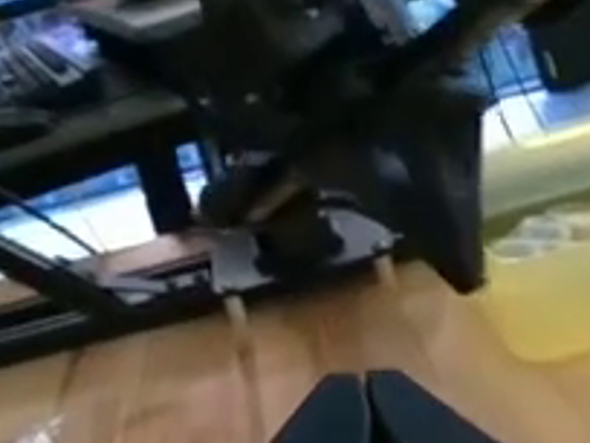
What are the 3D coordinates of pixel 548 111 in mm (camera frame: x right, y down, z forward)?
(895, -388, 3333)

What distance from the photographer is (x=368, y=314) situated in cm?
60.1

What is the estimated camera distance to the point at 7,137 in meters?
0.99

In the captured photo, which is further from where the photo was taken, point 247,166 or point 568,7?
point 247,166

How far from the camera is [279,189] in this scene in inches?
16.39

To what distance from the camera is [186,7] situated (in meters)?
1.07

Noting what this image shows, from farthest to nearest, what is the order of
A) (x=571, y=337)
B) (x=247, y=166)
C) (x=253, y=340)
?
(x=253, y=340) > (x=571, y=337) > (x=247, y=166)

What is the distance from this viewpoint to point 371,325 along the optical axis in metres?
0.58

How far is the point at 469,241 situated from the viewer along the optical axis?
361 millimetres

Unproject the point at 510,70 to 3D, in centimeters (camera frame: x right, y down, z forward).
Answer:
(79.4, -55.3, 347.3)

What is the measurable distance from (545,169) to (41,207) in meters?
0.55

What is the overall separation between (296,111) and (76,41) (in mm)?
1018

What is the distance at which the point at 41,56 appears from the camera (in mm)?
1305

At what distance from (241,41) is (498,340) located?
274 mm

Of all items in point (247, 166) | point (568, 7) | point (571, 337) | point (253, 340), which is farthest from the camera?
point (253, 340)

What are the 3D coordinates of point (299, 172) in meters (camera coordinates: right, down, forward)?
(0.002, -0.020, 0.393)

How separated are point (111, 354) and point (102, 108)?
472 mm

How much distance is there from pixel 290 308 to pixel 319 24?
0.33 meters

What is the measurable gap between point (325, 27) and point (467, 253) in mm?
101

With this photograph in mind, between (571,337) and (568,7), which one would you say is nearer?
(568,7)

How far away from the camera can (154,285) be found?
2.171ft

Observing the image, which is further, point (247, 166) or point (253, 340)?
point (253, 340)

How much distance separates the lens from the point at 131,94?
1.07 meters
